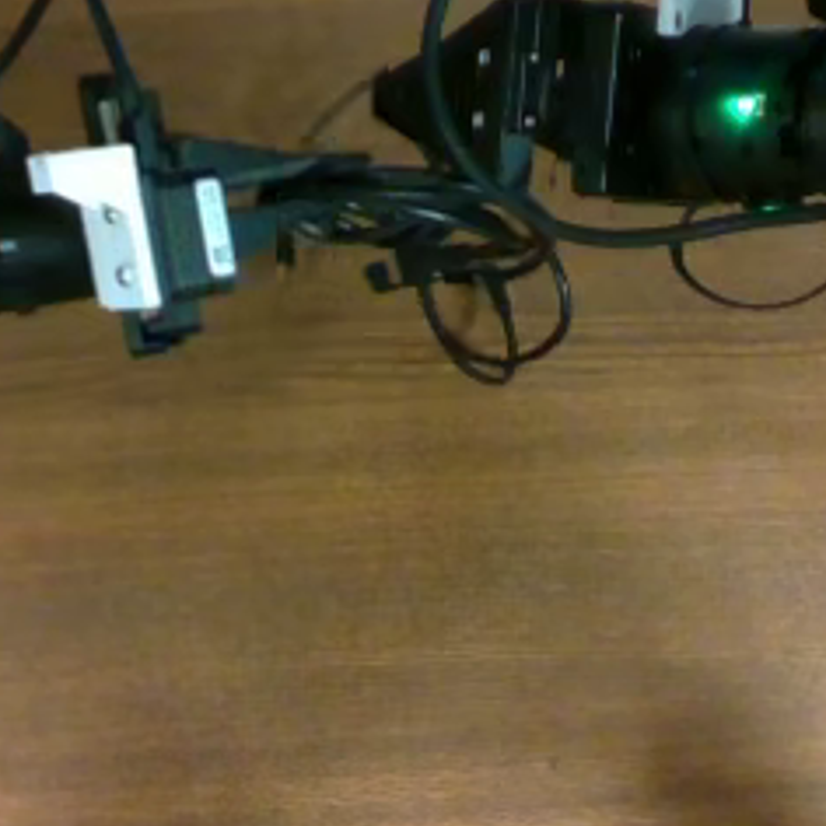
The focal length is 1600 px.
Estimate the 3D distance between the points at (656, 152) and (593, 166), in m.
0.030
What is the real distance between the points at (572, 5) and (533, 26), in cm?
2.3
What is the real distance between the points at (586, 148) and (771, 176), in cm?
6.2
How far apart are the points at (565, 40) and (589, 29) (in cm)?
1.1
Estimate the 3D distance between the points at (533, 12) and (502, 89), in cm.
3.1
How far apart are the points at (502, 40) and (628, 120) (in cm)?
5.0
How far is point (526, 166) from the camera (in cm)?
54.0
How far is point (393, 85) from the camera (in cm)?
58.1
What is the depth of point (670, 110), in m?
0.538
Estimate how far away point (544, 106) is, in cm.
53.3
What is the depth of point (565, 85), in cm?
64.9
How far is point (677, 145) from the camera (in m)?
0.541
